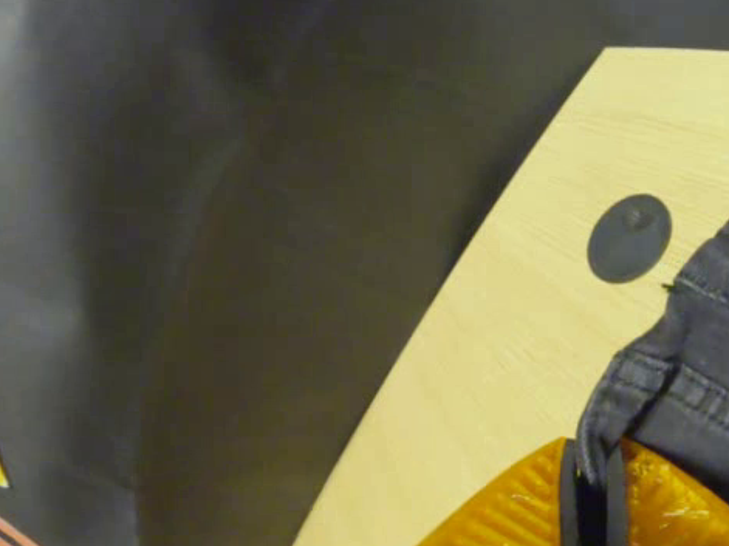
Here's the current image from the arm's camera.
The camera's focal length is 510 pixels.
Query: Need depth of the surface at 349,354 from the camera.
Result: 0.408 meters.
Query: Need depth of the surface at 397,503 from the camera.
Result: 0.356 meters.
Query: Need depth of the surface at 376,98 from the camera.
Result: 0.320 meters.
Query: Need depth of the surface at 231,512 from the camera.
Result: 0.447 meters.
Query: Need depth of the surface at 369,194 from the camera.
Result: 0.351 meters.
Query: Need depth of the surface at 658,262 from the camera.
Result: 0.219 meters.
